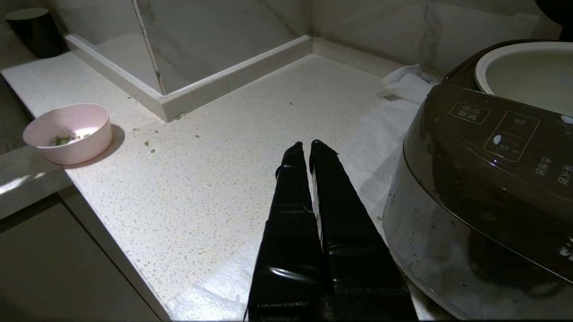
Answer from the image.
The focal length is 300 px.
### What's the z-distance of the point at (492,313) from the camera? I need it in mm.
Approx. 219 millimeters

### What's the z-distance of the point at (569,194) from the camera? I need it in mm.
Approx. 155 millimeters

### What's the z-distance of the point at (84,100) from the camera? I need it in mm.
Approx. 617 millimeters

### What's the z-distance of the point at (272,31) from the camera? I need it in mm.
Approx. 670 millimeters

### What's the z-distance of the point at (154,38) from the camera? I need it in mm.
Approx. 486 millimeters

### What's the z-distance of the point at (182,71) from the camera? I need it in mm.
Approx. 547 millimeters

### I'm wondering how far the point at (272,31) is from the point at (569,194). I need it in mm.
Approx. 623 millimeters

